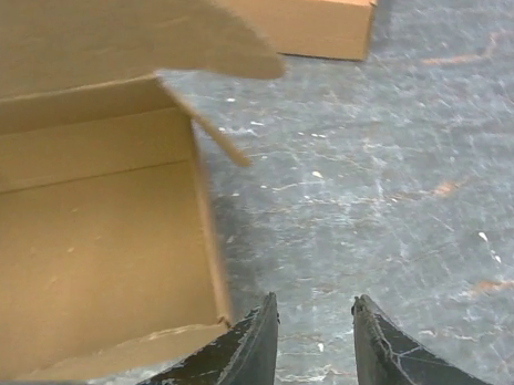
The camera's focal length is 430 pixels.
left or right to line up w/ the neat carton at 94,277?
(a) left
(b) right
a

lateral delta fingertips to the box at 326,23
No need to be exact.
right by 10 millimeters

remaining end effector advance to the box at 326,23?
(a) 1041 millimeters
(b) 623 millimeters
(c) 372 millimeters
c

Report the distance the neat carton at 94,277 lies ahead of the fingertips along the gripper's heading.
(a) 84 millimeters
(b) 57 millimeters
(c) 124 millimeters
c

